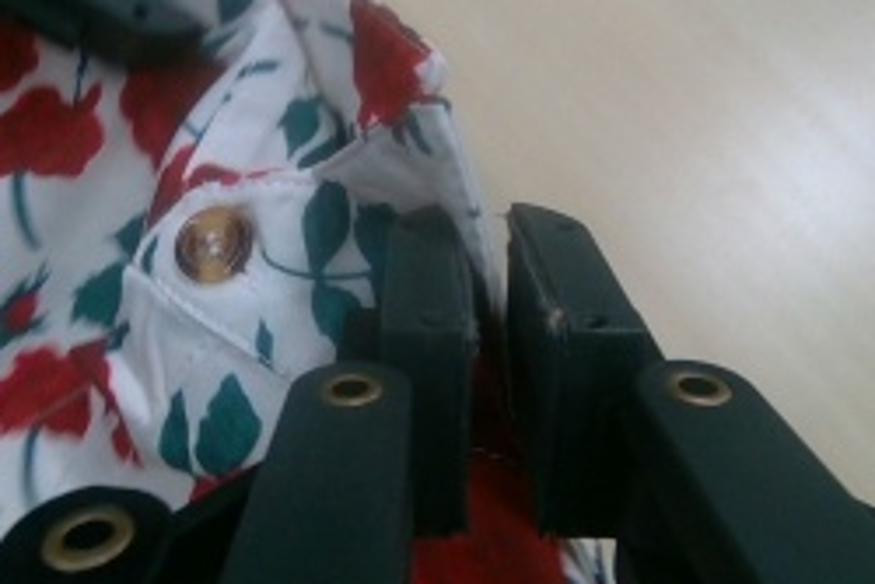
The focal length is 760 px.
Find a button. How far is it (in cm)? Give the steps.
Position in the image: (215, 246)
Edges: (186, 273), (243, 216)
Span in pixels = √((243 − 186)² + (273 − 216)²) = 81 px
Actual span ≈ 1.4 cm
Depth = focal length × actual span ÷ span in pixels = 760 × 1.4 ÷ 81 = 13.1 cm
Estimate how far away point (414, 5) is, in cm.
30.0
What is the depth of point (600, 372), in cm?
7.8
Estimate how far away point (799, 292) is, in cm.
26.3
